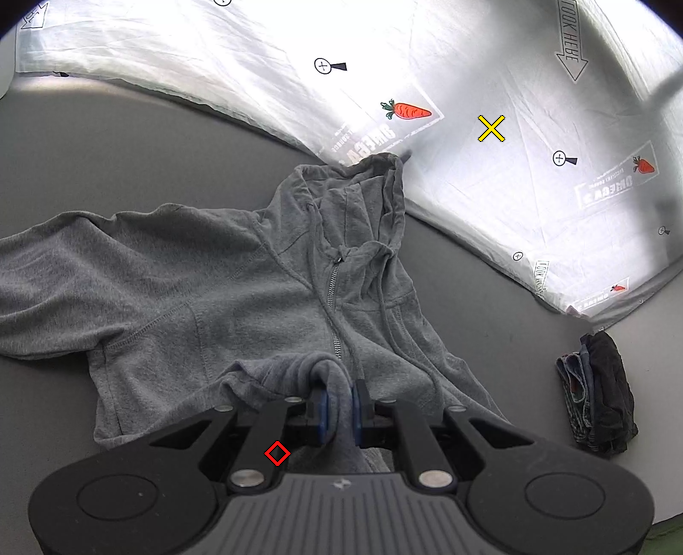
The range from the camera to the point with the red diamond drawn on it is 70 mm.
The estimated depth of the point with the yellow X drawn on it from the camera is 397 mm.
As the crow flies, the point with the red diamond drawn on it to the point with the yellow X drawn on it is 519 mm.
